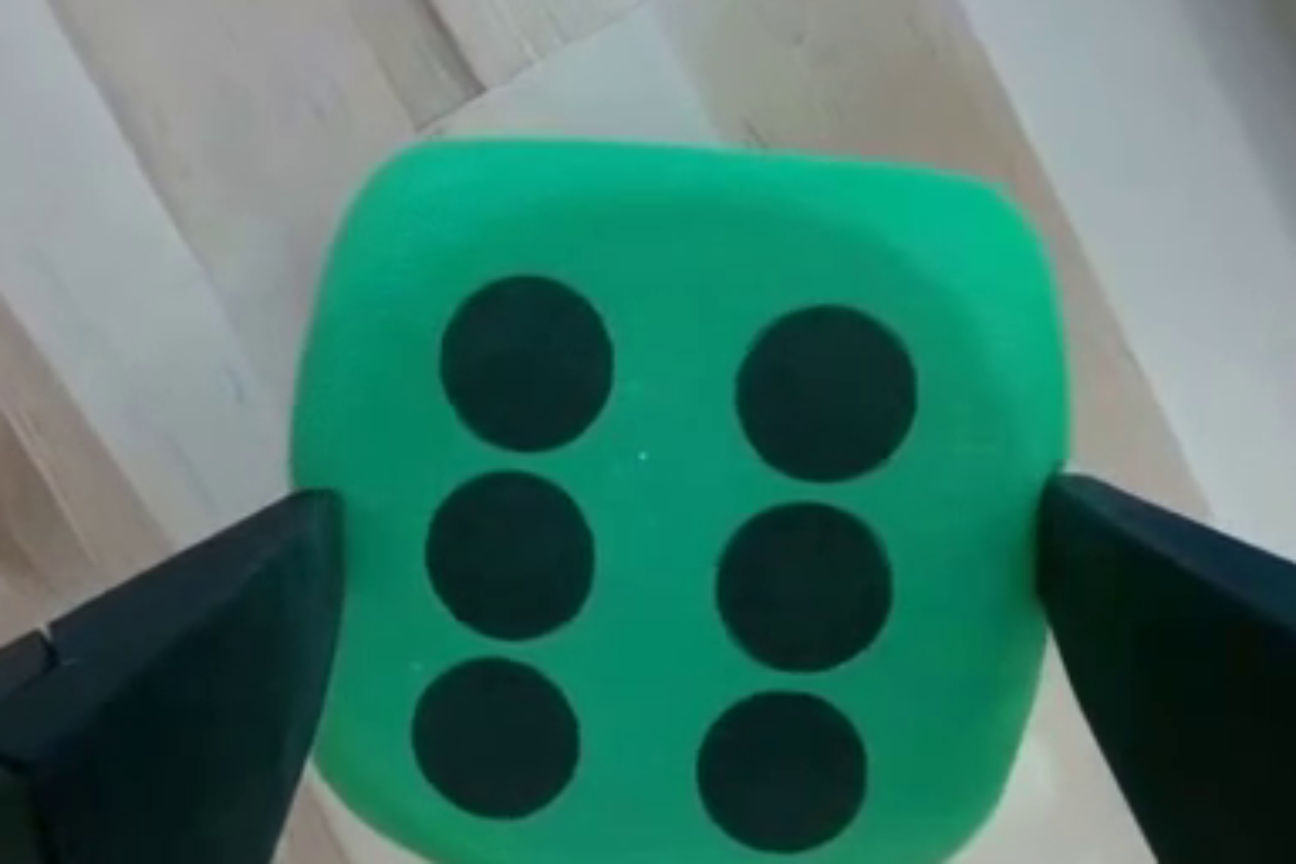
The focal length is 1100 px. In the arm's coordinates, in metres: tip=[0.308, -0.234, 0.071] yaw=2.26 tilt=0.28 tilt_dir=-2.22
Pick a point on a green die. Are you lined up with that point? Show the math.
Green die: at (680, 403)
Going straight down, the gripper lands at: (716, 549)
Offset right in the image: about -0.004 m
Offset up in the image: about 0.016 m
Image right, in the arm's axes = (cos(yaw), sin(yaw)) = (cos(2.26), sin(2.26)) = (-0.636, 0.772)
Image up, in the arm's axes = (-sin(yaw), cos(yaw)) = (-0.772, -0.636)
Move = offset right * image right + offset up * image up = -0.004 * (-0.636, 0.772) + 0.016 * (-0.772, -0.636) = (-0.010, -0.013) m
Target = tip + move = (0.308, -0.234) + (-0.010, -0.013) = (0.298, -0.247) m
Length of the move = sqrt((-0.010)^2 + (-0.013)^2) = 0.016 m
Lined up (within 0.02 m)? 0.016 < 0.02, so yes
